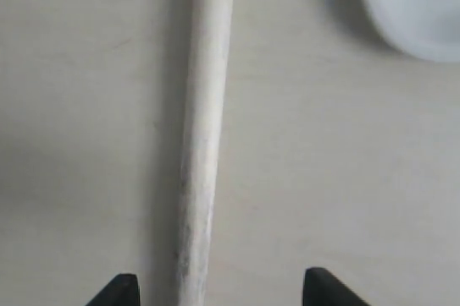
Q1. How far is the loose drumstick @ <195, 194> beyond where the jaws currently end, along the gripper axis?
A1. 2.3 inches more.

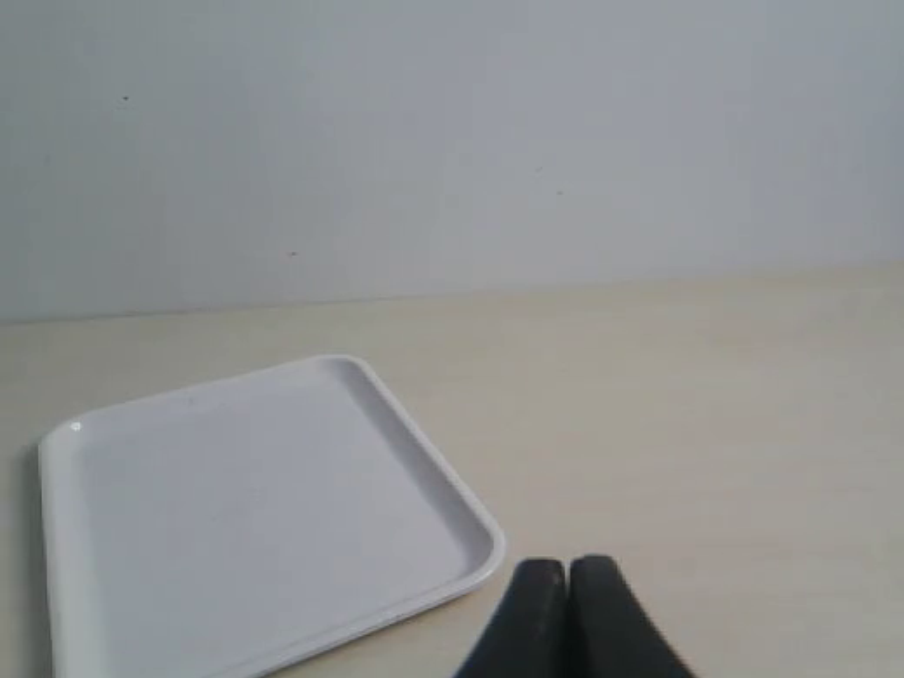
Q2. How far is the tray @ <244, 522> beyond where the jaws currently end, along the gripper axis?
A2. 11.7 inches more.

